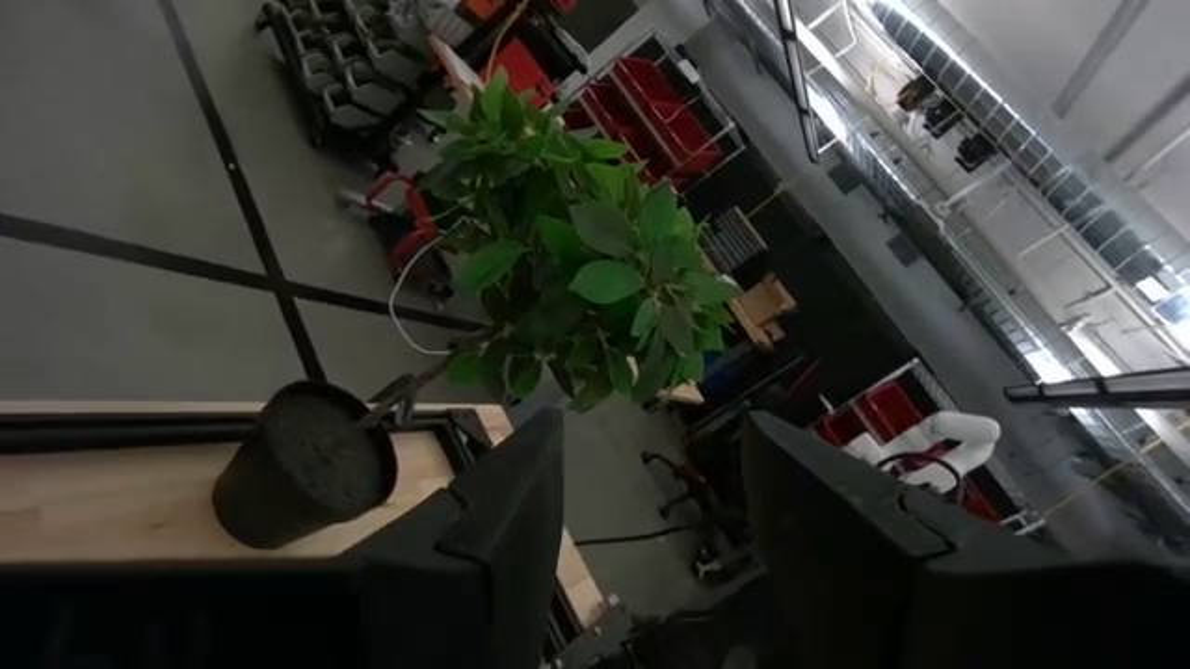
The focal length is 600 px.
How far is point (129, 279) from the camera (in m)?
1.636
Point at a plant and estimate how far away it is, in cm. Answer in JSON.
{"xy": [558, 261], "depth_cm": 34.1}
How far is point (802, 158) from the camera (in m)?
4.840
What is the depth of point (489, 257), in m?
0.366
